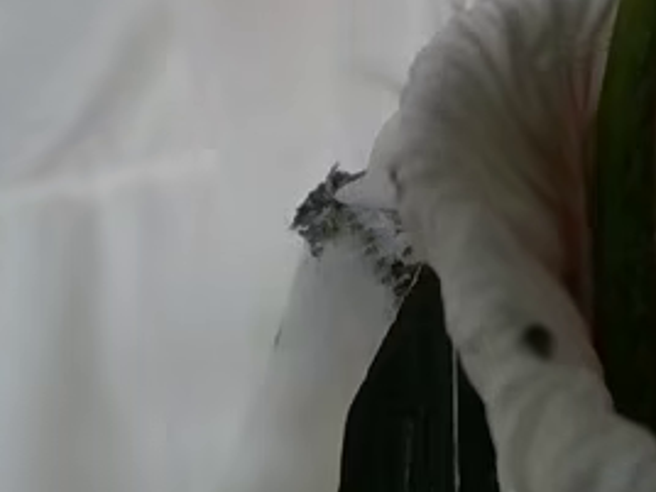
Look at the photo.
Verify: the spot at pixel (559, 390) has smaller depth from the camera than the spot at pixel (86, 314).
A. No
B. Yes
B.
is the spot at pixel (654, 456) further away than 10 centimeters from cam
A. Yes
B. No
B.
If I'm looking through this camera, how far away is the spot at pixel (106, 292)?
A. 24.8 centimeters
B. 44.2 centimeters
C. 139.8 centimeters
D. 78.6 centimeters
A.
